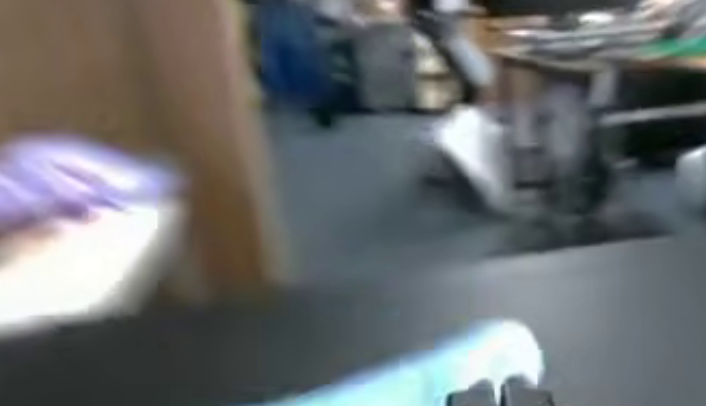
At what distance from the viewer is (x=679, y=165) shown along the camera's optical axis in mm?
3670

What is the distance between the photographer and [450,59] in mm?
3827

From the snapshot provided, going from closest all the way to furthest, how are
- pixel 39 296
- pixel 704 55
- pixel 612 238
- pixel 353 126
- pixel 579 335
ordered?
pixel 579 335
pixel 39 296
pixel 704 55
pixel 612 238
pixel 353 126

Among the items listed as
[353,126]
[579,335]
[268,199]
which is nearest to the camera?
[579,335]

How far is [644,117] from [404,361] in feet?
12.181

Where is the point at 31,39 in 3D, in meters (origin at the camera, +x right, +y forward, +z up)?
(-0.544, 1.344, 0.278)

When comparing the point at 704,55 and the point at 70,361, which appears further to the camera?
the point at 704,55

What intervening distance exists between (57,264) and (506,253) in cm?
219.4

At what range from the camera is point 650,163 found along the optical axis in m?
3.729

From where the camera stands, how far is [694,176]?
2842 millimetres

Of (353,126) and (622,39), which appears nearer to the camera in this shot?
(622,39)

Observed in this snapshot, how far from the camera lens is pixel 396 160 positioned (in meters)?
4.602

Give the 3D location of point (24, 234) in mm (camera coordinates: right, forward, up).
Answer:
(-341, 815, -35)

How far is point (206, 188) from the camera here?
3.973 feet

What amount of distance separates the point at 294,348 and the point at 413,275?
142mm

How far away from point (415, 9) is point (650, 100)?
1572mm

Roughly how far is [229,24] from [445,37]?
9.527 feet

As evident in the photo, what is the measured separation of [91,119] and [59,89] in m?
0.072

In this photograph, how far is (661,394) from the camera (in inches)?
15.43

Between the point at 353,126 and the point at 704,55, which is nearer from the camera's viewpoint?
the point at 704,55

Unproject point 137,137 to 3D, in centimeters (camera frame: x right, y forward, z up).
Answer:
(-39.8, 143.5, 12.2)

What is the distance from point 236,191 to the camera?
3.652 feet

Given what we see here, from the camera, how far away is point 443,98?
19.294 feet
